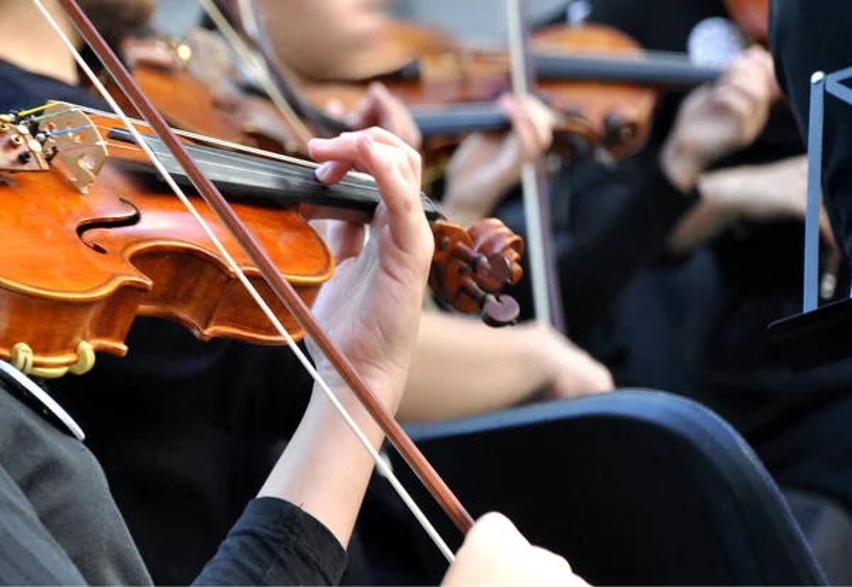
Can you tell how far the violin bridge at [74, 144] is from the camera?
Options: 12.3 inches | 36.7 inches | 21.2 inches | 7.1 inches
36.7 inches
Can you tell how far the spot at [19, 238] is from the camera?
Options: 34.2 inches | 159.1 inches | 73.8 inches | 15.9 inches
34.2 inches
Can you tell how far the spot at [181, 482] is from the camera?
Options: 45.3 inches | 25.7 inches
45.3 inches
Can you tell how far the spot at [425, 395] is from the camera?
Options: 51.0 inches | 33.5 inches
51.0 inches
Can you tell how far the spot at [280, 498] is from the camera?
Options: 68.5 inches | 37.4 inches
37.4 inches
